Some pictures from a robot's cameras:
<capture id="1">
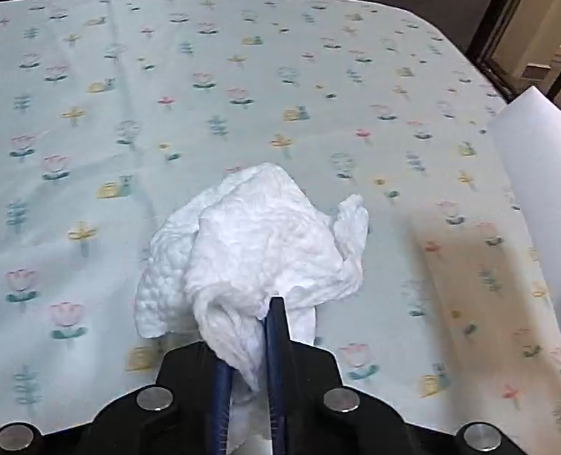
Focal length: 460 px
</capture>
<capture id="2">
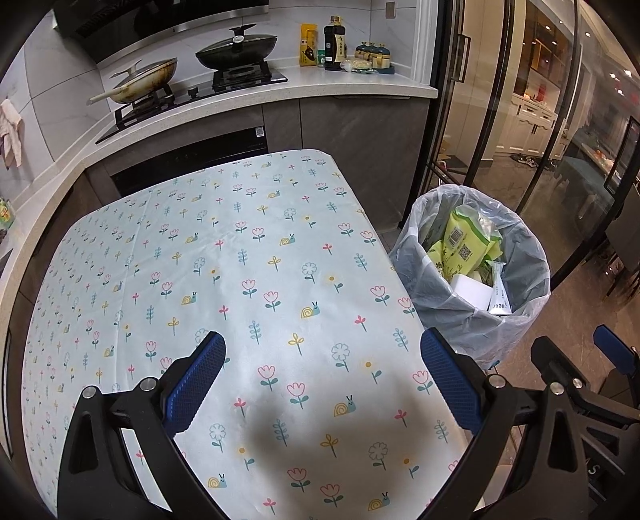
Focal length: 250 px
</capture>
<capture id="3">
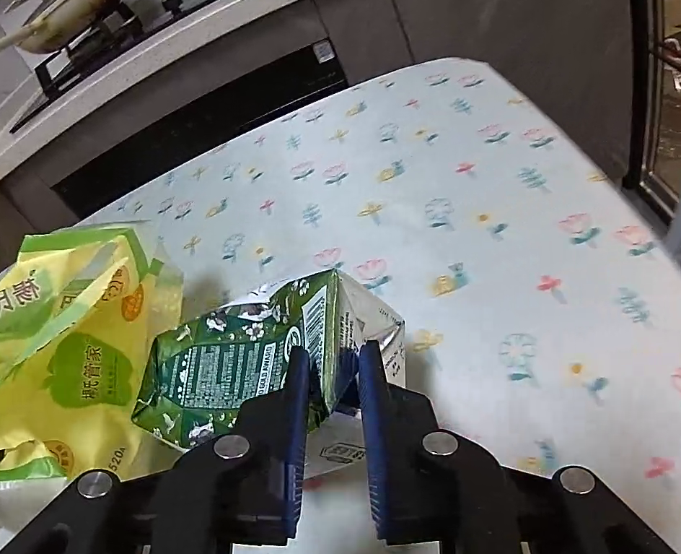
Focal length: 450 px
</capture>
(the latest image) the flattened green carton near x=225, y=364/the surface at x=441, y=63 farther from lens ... The surface at x=441, y=63
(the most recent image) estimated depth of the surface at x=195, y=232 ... 32.4 cm
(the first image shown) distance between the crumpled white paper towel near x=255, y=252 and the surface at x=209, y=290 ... 1.7 cm
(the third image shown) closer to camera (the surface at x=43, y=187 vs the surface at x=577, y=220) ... The surface at x=577, y=220
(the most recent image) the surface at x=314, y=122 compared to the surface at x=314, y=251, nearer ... The surface at x=314, y=251
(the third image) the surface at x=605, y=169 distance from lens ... 96.9 cm
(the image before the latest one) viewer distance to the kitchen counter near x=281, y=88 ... 59.9 cm
